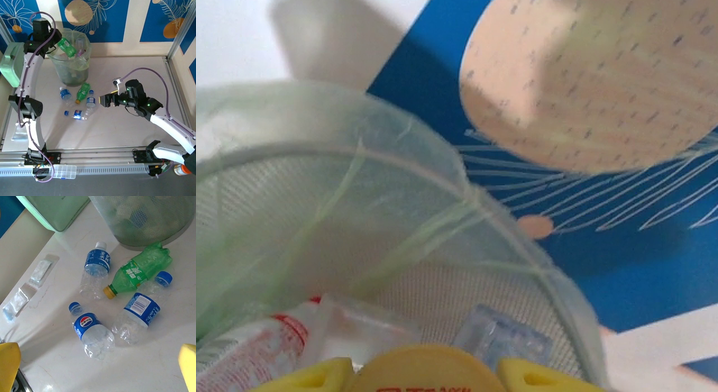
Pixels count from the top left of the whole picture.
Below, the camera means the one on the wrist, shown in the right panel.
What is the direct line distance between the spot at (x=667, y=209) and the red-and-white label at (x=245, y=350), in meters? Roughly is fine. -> About 0.32 meters.
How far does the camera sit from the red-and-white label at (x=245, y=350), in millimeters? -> I'd say 222 millimeters.
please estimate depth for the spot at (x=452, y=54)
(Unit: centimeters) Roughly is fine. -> I'd say 27 centimeters.
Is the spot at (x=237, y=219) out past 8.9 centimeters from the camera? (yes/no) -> yes
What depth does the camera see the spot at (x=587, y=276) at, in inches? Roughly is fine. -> That's 18 inches.
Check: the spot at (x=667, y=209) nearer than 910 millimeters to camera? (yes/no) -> yes
